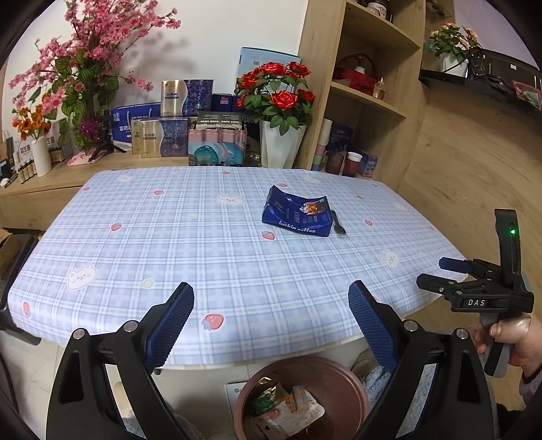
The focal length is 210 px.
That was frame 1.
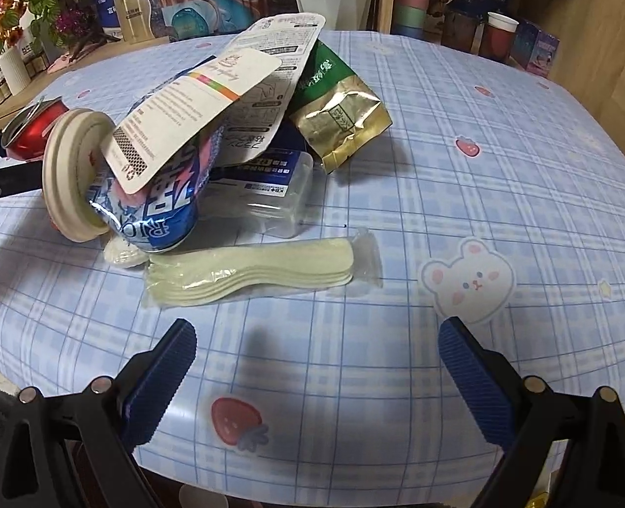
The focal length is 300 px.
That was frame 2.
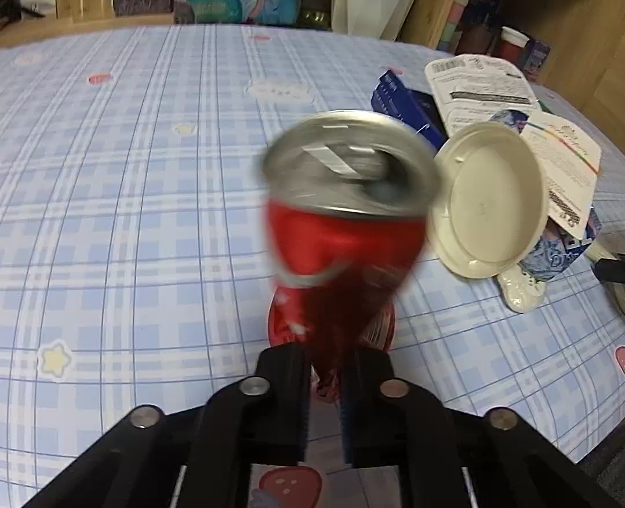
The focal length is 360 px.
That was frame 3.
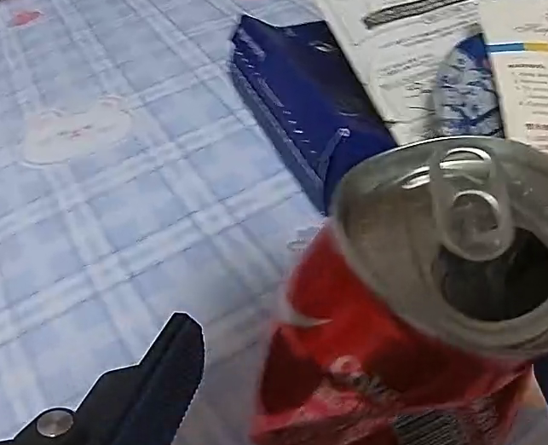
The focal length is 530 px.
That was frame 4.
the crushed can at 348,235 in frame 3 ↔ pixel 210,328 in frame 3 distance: 4.2 inches
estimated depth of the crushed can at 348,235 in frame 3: 3.1 inches
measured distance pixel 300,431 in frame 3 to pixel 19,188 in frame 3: 9.6 inches
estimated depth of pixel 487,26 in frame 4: 7.3 inches
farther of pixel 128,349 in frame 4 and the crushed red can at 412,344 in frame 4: pixel 128,349 in frame 4
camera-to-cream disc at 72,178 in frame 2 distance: 4.9 inches
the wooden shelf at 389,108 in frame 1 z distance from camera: 25.5 inches
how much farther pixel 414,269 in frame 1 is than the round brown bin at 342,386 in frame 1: 2.3 inches
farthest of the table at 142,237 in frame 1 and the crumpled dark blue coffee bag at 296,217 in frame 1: the crumpled dark blue coffee bag
